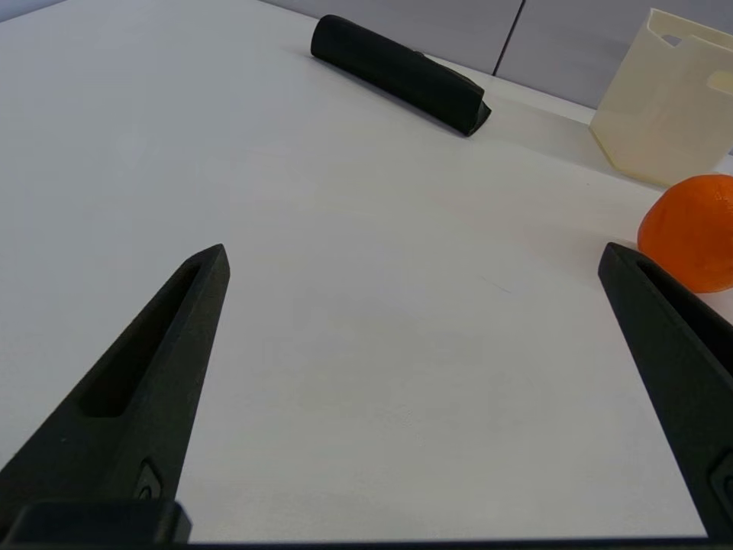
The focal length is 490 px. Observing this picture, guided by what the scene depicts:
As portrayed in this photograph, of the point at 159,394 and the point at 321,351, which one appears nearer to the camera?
the point at 159,394

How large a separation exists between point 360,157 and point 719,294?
0.895 ft

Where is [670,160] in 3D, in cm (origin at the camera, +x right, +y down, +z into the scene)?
(28.0, -10.6, 44.3)

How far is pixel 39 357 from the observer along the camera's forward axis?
0.592 ft

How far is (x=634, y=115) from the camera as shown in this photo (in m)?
0.447

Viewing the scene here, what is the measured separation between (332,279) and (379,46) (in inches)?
11.41

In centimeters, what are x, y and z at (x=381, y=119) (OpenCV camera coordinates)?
(1.3, -13.0, 41.4)

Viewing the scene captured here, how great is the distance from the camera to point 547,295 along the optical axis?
0.286 meters

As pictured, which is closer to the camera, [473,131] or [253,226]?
[253,226]

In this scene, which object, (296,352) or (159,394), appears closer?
(159,394)

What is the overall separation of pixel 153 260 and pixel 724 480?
22.2 cm

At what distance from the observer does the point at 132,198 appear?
0.259 metres

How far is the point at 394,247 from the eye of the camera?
28.3 cm

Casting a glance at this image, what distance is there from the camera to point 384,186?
0.333 meters

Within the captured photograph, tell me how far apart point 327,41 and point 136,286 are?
338 millimetres

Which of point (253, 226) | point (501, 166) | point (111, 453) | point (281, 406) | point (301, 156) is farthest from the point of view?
point (501, 166)

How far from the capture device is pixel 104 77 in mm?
348

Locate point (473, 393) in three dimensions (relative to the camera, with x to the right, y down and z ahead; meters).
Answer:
(0.047, 0.052, 0.217)

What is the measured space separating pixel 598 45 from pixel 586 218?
11.97 inches

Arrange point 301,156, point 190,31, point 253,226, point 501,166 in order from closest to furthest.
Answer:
1. point 253,226
2. point 301,156
3. point 501,166
4. point 190,31

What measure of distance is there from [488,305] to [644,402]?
9.0cm

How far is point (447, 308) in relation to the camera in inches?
10.03

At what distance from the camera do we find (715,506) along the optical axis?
0.078m
